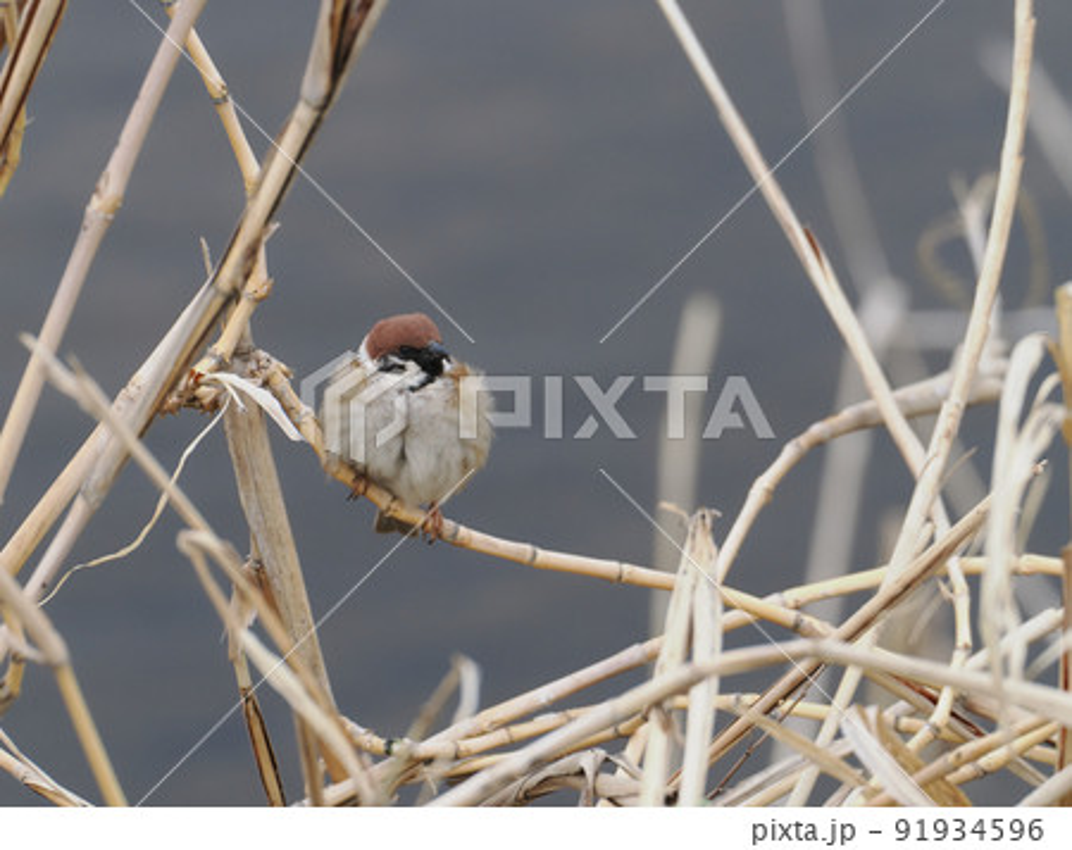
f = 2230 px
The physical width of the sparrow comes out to 7.1 cm.
